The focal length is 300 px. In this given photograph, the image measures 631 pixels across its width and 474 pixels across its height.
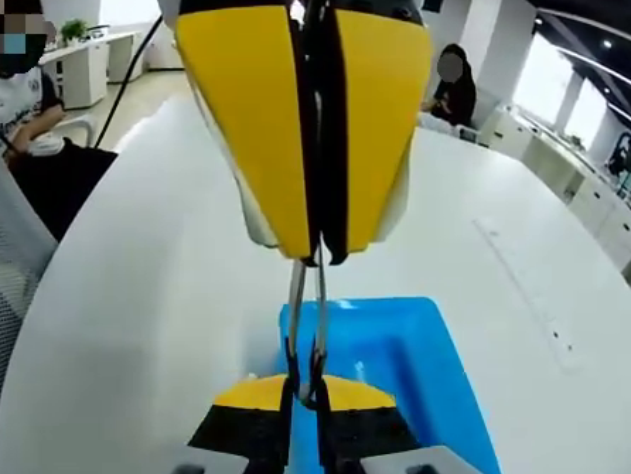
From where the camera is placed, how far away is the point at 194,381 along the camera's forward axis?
0.597ft

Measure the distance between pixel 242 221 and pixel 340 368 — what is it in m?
0.189

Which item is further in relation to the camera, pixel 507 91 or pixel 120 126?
pixel 507 91

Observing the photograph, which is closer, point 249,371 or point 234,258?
point 249,371

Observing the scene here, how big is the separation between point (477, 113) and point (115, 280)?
8.159 ft

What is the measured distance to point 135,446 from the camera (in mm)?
132

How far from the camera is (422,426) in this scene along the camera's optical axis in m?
0.184

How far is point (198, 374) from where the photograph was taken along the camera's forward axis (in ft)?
0.612

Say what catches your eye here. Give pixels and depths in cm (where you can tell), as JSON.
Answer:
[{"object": "container", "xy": [398, 365], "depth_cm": 22.4}, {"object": "thin metal tweezers", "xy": [296, 304]}]

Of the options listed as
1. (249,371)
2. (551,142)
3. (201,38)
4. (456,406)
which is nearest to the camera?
(201,38)

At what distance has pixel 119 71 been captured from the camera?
281.6 centimetres

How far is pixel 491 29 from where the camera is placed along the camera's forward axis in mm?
2668

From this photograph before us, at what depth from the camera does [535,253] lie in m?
0.427

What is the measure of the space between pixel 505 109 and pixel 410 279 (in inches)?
140.43

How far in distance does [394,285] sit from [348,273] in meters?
0.050

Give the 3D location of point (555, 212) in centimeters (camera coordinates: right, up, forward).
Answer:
(67.1, 7.1, 63.8)

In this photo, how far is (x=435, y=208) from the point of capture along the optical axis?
446 mm

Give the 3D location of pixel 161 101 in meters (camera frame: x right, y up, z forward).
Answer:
(-1.558, 1.399, 2.546)
